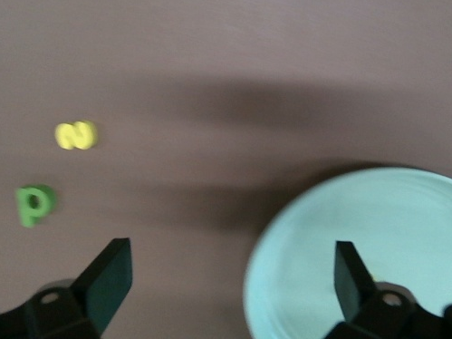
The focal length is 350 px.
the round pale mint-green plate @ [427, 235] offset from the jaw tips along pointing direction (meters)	0.085
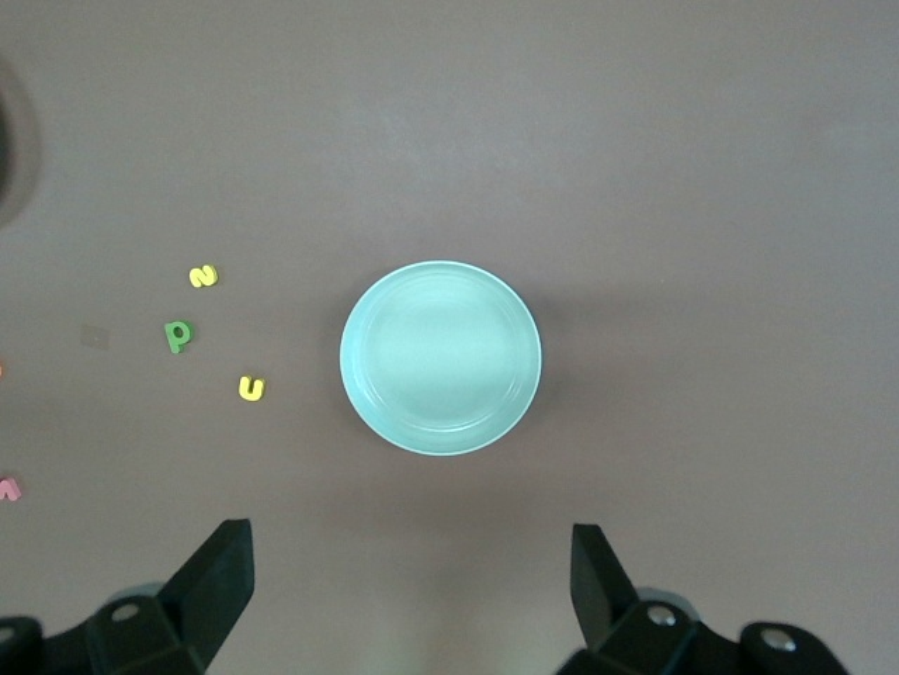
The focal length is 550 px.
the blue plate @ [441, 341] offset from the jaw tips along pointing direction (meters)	0.390
